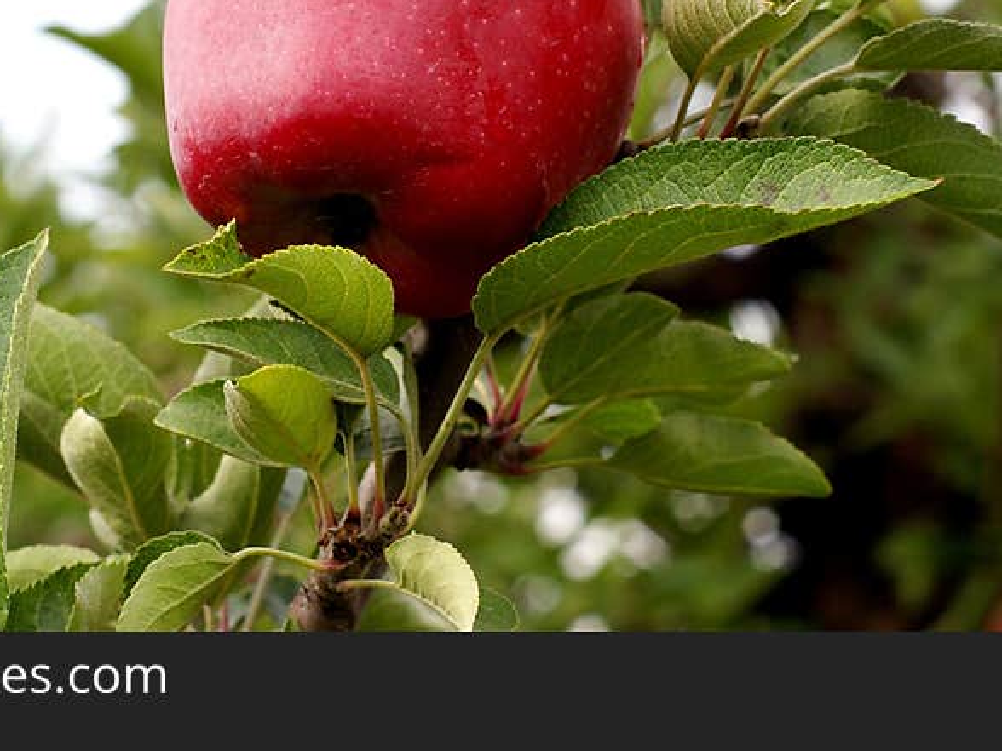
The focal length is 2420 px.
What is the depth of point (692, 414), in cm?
48.3
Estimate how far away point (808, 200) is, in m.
0.363
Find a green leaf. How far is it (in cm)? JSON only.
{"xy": [685, 215], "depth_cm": 36.3}
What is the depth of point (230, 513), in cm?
46.9
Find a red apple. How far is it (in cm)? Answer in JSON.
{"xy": [399, 55], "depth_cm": 38.4}
